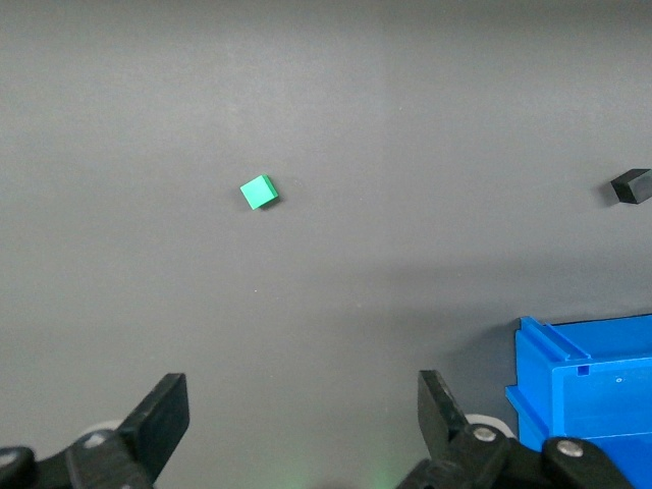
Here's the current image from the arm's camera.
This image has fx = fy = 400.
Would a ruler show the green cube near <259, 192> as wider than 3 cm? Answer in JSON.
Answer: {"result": true}
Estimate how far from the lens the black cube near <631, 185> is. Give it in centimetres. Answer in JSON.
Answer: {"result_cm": 53.0}
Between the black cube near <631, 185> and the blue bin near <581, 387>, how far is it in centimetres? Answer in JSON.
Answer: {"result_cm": 31.8}
